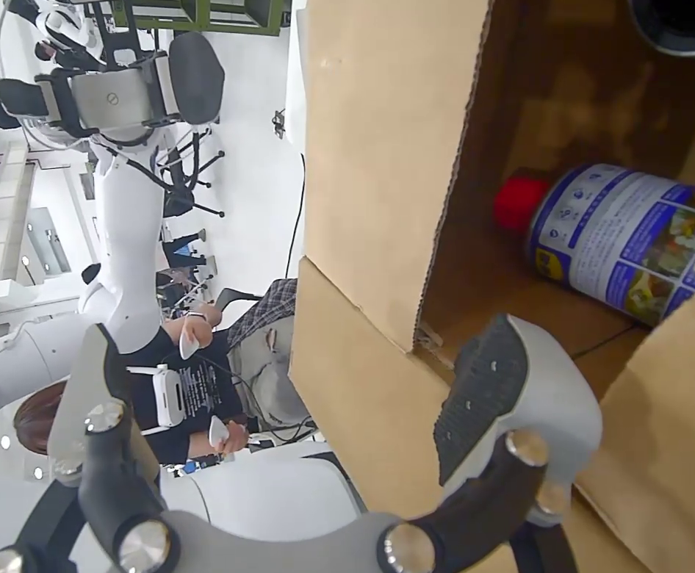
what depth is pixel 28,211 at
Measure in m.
4.679 metres
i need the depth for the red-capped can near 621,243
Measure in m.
0.166 metres
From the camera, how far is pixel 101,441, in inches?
2.6 inches
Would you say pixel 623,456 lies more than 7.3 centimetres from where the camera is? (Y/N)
Y
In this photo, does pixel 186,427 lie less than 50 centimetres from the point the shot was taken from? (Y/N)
N
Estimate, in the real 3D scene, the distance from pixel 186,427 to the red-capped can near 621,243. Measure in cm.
110.9 centimetres
